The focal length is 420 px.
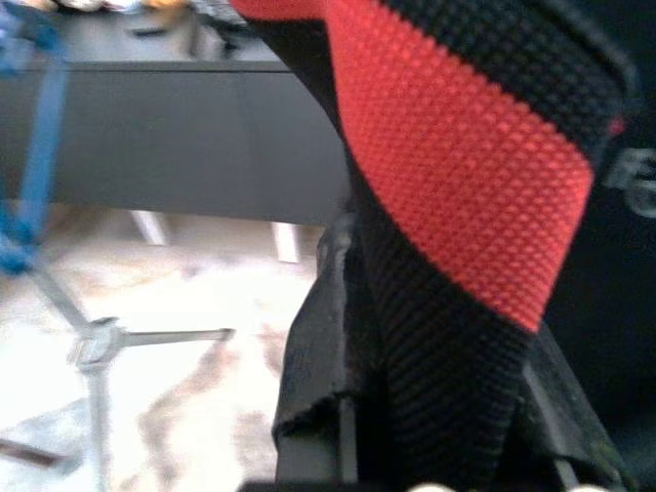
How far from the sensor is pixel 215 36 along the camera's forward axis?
0.648 meters

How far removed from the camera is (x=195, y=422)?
0.770m

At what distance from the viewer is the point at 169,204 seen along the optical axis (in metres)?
0.865

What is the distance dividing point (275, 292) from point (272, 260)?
9.9 cm

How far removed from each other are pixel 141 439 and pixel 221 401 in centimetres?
15.5

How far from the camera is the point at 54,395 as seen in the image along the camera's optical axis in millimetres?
834

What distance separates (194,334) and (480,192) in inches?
31.00

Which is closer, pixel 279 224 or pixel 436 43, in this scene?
pixel 436 43

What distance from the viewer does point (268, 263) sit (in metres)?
1.017

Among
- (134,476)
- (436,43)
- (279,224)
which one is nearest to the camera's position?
(436,43)

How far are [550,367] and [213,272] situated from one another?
39.83 inches

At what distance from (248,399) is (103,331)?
32.8 cm

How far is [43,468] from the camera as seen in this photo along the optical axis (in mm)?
737

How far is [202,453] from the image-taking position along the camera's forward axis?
729mm

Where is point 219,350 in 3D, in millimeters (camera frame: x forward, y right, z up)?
(870, -226, -229)

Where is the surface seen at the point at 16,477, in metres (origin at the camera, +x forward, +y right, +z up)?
(0.733, -0.547, -0.416)

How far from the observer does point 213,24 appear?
25.13 inches

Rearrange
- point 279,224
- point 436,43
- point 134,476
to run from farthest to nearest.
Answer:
point 279,224
point 134,476
point 436,43

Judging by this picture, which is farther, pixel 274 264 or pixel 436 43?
pixel 274 264

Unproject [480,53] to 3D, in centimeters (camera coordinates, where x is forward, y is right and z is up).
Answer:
(4.8, 1.8, 2.2)

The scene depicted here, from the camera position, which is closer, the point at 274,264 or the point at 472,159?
the point at 472,159

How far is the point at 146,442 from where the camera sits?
29.79 inches
